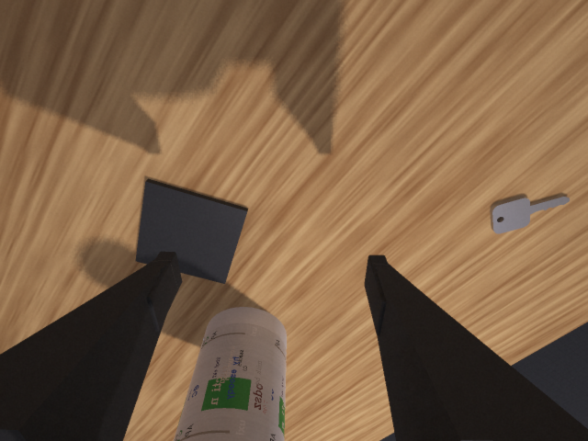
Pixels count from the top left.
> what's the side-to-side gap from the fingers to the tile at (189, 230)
Left: 5.5 cm.
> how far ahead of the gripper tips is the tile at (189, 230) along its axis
6.2 cm.
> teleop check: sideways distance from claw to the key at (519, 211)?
Right: 14.0 cm.
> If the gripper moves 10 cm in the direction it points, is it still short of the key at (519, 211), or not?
No.
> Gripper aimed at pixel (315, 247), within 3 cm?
No.
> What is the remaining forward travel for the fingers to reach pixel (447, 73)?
6.8 cm.
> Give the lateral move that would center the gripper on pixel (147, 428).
Left: 13.3 cm.
